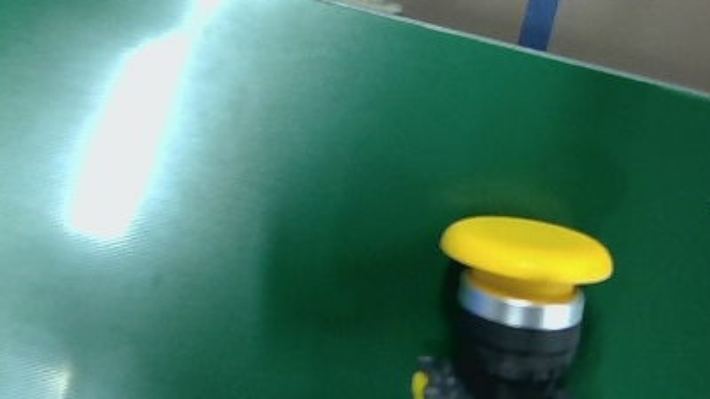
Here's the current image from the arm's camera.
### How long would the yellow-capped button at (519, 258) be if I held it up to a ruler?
4.3 centimeters.

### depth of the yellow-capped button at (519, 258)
19.5 centimeters.

